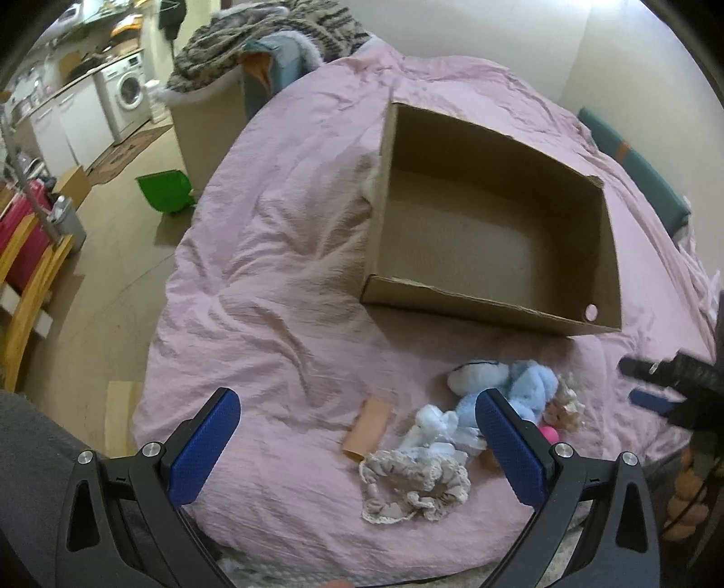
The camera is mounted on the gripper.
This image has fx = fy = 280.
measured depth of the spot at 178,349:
0.232 m
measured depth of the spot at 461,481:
0.162 m
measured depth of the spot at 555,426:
0.211 m
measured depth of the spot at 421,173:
0.314 m
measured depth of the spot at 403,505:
0.162 m
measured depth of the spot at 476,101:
0.839 m
